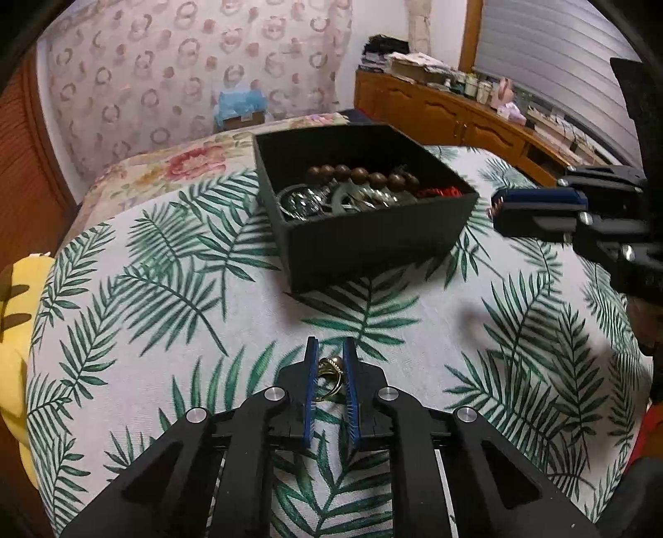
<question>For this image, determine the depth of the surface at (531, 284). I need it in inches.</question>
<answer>7 inches</answer>
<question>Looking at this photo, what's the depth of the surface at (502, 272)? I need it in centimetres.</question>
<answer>18 centimetres</answer>
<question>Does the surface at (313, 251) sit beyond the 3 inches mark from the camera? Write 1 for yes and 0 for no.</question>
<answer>1</answer>
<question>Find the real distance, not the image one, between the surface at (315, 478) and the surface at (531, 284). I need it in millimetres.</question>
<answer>217 millimetres</answer>
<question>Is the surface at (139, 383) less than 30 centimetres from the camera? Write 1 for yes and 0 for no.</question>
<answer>1</answer>
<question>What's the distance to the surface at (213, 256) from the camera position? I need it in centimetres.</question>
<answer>17 centimetres</answer>
